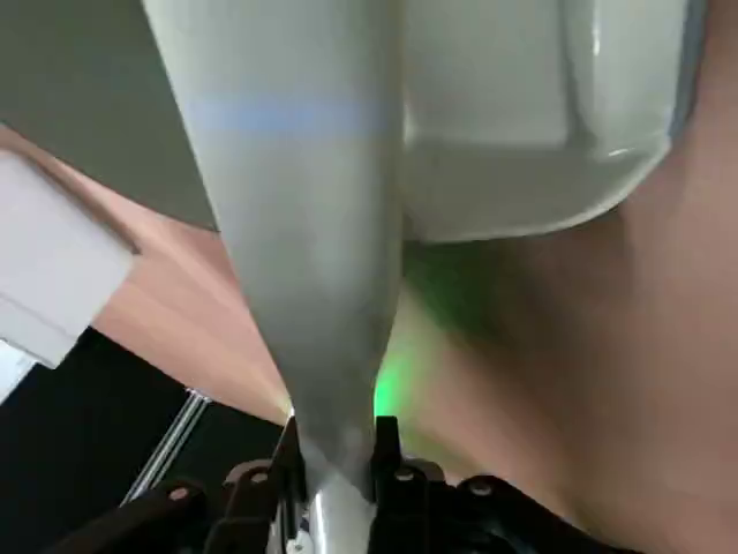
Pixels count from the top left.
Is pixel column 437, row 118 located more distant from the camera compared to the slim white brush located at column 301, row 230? yes
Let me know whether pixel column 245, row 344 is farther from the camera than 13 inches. yes
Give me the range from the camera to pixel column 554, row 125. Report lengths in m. Somewhere near 0.134 meters.
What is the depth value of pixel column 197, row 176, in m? 0.157 meters, roughly.
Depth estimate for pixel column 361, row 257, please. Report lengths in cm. About 9.4 centimeters from the camera.
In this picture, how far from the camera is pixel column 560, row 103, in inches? Roughly 5.0 inches.
